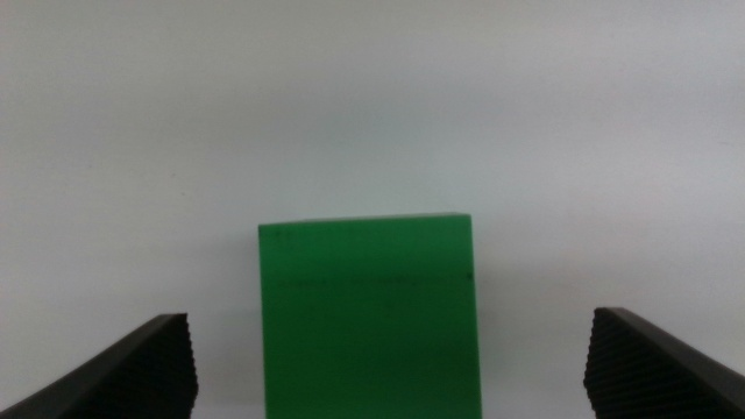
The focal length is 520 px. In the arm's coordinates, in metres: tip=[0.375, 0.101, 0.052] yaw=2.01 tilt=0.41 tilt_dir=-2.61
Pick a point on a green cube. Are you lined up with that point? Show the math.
Green cube: at (367, 313)
Going straight down, the gripper lands at: (397, 354)
Offset right in the image: about -0.006 m
Offset up in the image: about 0.010 m
Image right, in the arm's axes = (cos(yaw), sin(yaw)) = (cos(2.01), sin(2.01)) = (-0.425, 0.905)
Image up, in the arm's axes = (-sin(yaw), cos(yaw)) = (-0.905, -0.425)
Move = offset right * image right + offset up * image up = -0.006 * (-0.425, 0.905) + 0.010 * (-0.905, -0.425) = (-0.007, -0.010) m
Goal = tip + move = (0.375, 0.101) + (-0.007, -0.010) = (0.368, 0.091) m
Distance to move = sqrt((-0.007)^2 + (-0.010)^2) = 0.012 m
Lined up (within 0.02 m)? 0.012 < 0.02, so yes
